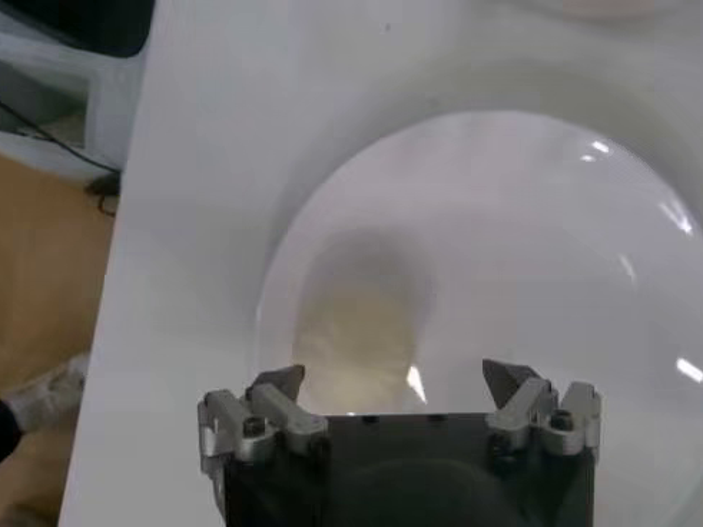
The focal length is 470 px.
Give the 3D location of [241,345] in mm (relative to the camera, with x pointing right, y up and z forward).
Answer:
(-77, -58, 336)

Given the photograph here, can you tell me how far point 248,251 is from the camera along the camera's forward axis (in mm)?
336

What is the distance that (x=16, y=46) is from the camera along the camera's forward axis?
85.1 cm

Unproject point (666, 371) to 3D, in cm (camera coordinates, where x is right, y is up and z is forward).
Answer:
(21.6, -7.4, 30.6)

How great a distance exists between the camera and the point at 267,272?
0.31 m

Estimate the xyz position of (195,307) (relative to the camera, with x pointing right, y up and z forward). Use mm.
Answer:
(-109, -31, 338)

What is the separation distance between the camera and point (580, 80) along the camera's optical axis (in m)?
0.32

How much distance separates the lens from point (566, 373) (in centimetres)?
31.7

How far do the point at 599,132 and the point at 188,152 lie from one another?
0.29 meters

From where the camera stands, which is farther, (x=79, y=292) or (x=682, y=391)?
(x=79, y=292)

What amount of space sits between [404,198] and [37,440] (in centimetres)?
121.6

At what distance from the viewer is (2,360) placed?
1.13 meters

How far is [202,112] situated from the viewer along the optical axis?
338 millimetres

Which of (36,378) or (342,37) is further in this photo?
(36,378)

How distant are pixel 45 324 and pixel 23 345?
0.07m

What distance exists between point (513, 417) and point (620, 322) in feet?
0.68

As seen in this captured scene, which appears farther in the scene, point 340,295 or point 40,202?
point 40,202

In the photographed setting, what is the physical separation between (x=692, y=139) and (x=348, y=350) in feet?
0.93

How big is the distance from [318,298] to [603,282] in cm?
19.6

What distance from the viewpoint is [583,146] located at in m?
0.30

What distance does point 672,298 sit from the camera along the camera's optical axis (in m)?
0.30
